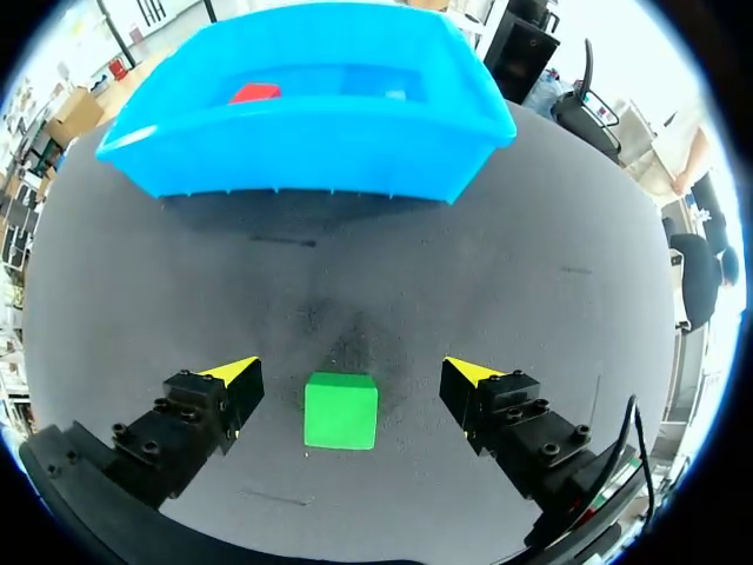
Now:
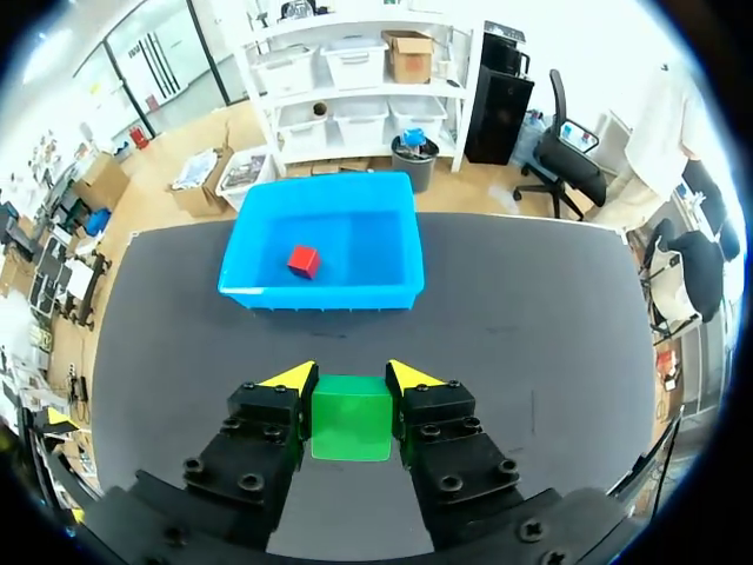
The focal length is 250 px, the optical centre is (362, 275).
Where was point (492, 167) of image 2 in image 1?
hidden
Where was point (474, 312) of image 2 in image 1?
[546, 229]
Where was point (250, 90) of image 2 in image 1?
[239, 0]
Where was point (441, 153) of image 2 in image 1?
hidden
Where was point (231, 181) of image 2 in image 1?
hidden
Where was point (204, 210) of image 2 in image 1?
hidden
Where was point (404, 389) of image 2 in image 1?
on the gripper
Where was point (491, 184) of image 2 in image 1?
hidden
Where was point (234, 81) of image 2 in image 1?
[227, 8]
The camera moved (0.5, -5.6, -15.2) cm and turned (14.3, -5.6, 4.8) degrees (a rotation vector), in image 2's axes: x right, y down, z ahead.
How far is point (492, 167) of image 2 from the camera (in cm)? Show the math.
In image 1: hidden, so can't triangulate
Depth by eye ≈ 143.3 cm
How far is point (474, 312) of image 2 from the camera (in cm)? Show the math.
In image 1: (546, 229)
Lens distortion: too large to triangulate
Depth by eye ≈ 28.3 cm
